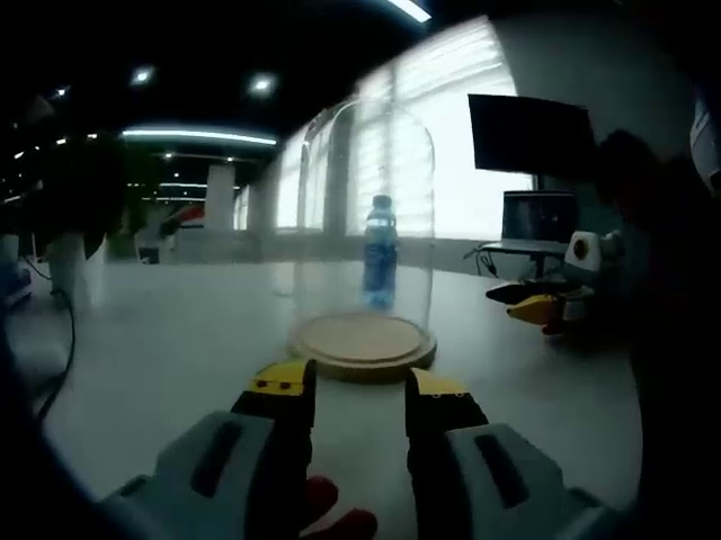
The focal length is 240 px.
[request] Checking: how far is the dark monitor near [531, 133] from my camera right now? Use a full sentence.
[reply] From the lens, the dark monitor near [531, 133] is about 73 cm away.
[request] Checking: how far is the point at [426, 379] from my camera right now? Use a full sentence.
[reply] From the lens, the point at [426, 379] is about 10 cm away.
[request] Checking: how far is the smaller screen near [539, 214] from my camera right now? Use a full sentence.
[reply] From the lens, the smaller screen near [539, 214] is about 80 cm away.
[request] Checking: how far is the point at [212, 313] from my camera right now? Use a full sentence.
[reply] From the lens, the point at [212, 313] is about 33 cm away.
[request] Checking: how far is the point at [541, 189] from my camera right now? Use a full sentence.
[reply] From the lens, the point at [541, 189] is about 79 cm away.
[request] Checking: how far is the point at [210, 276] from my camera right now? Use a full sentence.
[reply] From the lens, the point at [210, 276] is about 66 cm away.
